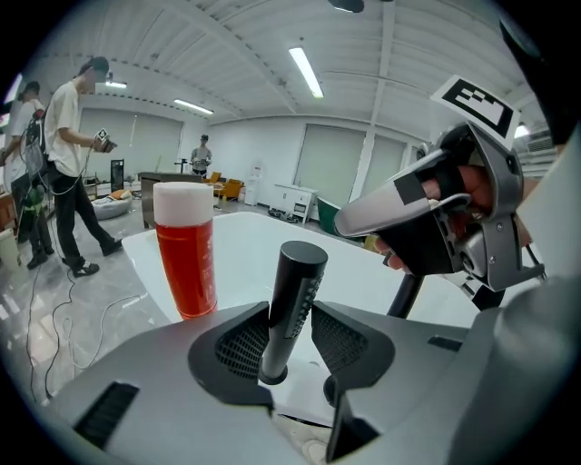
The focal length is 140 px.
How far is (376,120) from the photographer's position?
2213 mm

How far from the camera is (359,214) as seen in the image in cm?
9.3

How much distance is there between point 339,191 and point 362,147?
48.89 inches

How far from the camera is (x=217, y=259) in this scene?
636 millimetres

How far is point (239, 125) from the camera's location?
3.689 m

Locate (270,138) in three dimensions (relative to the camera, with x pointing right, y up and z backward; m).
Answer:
(-0.548, 2.755, -3.472)

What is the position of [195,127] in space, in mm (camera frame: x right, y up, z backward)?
(-3465, 3937, -3713)

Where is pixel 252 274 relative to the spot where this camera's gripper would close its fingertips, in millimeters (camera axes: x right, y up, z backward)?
(-248, -222, -761)

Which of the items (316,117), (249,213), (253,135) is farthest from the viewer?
(253,135)

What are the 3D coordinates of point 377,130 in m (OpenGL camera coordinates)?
(2.083, 2.440, -2.435)

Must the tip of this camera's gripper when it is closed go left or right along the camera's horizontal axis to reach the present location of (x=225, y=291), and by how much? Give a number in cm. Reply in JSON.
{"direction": "left", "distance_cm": 35.4}

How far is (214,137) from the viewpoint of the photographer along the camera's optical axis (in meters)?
4.151

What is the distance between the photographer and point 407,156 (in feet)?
7.607

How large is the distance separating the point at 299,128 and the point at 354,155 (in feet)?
5.331

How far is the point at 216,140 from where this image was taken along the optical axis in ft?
13.606

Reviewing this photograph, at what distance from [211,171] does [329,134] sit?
4366 mm

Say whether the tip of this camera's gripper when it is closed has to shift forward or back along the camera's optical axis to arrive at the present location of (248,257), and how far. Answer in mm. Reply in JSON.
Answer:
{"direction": "forward", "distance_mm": 736}

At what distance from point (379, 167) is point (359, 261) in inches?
126.81

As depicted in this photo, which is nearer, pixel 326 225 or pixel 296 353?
pixel 296 353

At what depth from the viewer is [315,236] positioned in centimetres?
78.2

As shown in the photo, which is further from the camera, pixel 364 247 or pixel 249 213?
pixel 364 247

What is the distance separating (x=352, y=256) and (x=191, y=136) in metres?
6.216

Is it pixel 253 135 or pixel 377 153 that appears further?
pixel 253 135

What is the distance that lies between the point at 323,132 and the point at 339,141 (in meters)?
0.491

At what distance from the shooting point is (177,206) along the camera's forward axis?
8.7 cm

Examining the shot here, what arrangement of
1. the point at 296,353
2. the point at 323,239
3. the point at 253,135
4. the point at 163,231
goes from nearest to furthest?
the point at 163,231 → the point at 296,353 → the point at 323,239 → the point at 253,135

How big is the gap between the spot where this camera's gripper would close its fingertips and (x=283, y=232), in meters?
0.745
